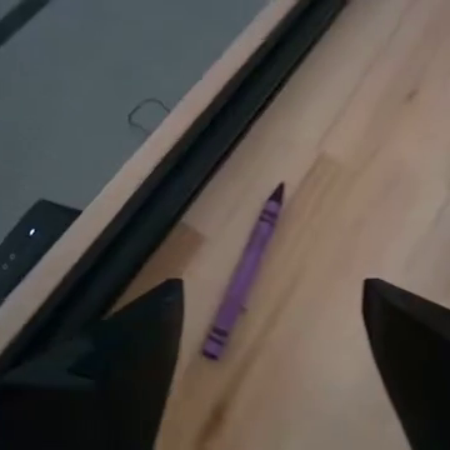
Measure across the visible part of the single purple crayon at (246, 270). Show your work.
True span ≈ 8.7 cm
Endpoints: (209, 357), (284, 185)
Apparent span = √((284 − 209)² + (357 − 185)²) = 188 px
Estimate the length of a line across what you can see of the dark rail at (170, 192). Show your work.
True span ≈ 2.3 cm
Endpoints: (150, 176), (187, 207)
Apparent span = √((187 − 150)² + (207 − 176)²) = 48 px
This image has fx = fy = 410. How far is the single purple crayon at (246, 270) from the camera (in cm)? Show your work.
Depth = focal length × true span / apparent span = 410 × 8.7 / 188 = 19.0 cm
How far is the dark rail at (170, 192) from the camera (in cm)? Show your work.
Depth = focal length × true span / apparent span = 410 × 2.3 / 48 = 19.6 cm
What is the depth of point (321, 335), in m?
0.179
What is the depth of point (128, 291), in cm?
17.9
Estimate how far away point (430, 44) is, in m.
0.237
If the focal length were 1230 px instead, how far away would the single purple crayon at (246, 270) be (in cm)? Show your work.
Depth = focal length × true span / apparent span = 1230 × 8.7 / 188 = 56.9 cm
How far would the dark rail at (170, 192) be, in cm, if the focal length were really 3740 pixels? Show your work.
Depth = focal length × true span / apparent span = 3740 × 2.3 / 48 = 179.2 cm
